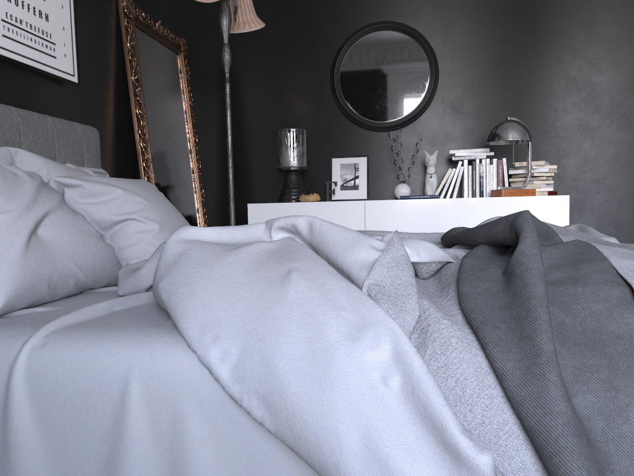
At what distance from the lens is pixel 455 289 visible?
1171mm

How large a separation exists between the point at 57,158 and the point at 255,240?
1574 millimetres

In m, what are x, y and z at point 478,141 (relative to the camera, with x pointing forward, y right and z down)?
(4.64, 1.36, -0.91)

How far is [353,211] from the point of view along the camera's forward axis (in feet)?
13.8

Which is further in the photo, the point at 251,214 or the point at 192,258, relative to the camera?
the point at 251,214

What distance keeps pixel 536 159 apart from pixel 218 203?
2801 millimetres

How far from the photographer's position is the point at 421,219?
413 cm

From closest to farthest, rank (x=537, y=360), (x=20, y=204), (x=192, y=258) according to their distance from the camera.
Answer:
(x=537, y=360) → (x=192, y=258) → (x=20, y=204)

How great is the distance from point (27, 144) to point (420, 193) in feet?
10.5

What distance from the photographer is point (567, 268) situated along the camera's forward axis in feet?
3.68

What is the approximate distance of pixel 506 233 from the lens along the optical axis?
48.9 inches

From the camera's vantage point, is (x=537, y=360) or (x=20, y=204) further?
(x=20, y=204)

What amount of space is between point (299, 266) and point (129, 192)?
1.26 metres

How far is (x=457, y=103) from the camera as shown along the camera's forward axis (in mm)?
4647

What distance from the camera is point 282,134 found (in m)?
4.62

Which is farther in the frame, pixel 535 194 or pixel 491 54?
pixel 491 54

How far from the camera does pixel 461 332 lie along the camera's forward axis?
1.01 metres

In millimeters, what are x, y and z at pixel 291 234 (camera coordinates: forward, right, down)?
(1480, -69, -39)

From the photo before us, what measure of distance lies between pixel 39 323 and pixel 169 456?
464 mm

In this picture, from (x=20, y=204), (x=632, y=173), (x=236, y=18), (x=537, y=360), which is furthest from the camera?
(x=632, y=173)

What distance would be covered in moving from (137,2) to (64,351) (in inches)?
128

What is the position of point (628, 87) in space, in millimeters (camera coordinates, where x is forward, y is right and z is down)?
(4429, 2510, -1300)

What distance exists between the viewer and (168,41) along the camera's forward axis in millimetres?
4030
